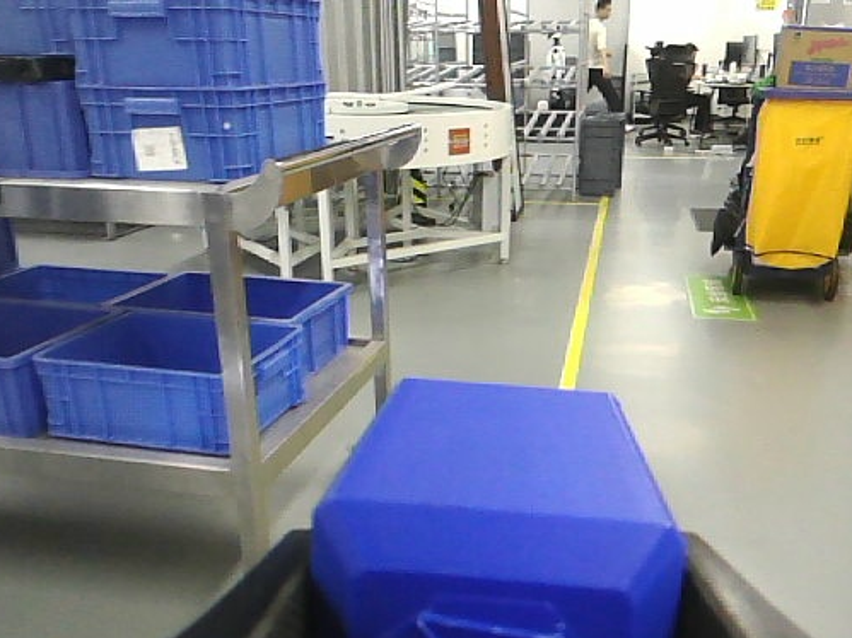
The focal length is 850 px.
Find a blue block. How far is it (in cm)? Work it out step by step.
Pixel: (494, 521)
Edge pixels: (328, 599), (676, 599)
Apparent span = 676 - 328 = 348 px
True span ≈ 4.1 cm
Depth = focal length · true span / apparent span = 850 · 4.1 / 348 = 10.0 cm
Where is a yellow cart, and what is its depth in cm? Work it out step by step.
Pixel: (810, 135)
Edge pixels: (786, 274), (819, 89)
Apparent span = √((819 - 786)² + (274 - 89)²) = 188 px
True span ≈ 79.4 cm
Depth = focal length · true span / apparent span = 850 · 79.4 / 188 = 359.0 cm
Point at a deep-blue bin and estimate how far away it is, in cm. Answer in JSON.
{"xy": [139, 379], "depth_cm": 157.5}
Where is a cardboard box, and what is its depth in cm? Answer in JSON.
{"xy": [828, 63], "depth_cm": 372.1}
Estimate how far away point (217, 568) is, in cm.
190.8
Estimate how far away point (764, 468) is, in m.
2.43
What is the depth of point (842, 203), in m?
3.68
